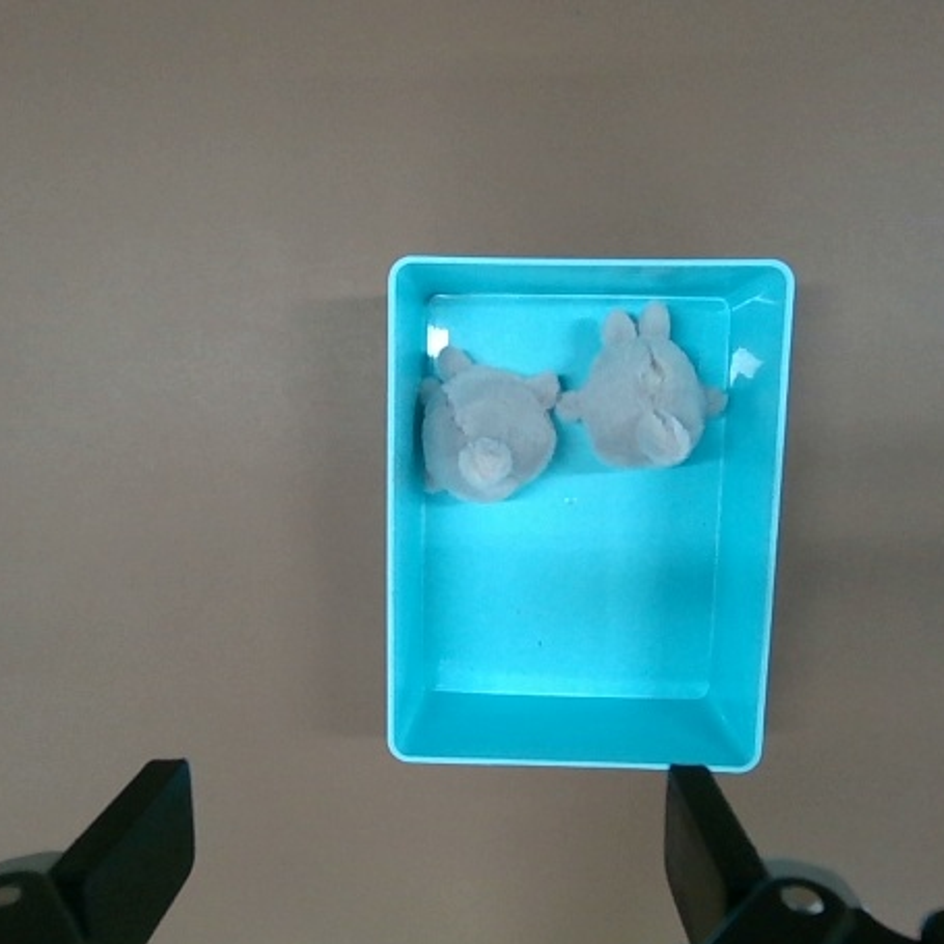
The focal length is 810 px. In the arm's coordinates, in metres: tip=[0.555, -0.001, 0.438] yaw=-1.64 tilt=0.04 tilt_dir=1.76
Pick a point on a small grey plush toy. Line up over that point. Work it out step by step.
Small grey plush toy: at (488, 434)
Spot straight below the gripper: (492, 530)
Offset right in the picture ≈ 0.001 m
Offset up in the picture ≈ 0.072 m
Picture right, in the arm's axes = (cos(yaw), sin(yaw)) = (cos(-1.64), sin(-1.64)) = (-0.069, -0.998)
Picture up, in the arm's axes = (-sin(yaw), cos(yaw)) = (0.998, -0.069)
Move = offset right · picture right + offset up · picture up = 0.001 · (-0.069, -0.998) + 0.072 · (0.998, -0.069) = (0.072, -0.006) m
New position = tip + move = (0.555, -0.001) + (0.072, -0.006) = (0.627, -0.007) m
Distance to move = √(0.072² + (-0.006)²) = 0.072 m
Lined up already (within 0.02 m)? 0.072 ≥ 0.02, so no
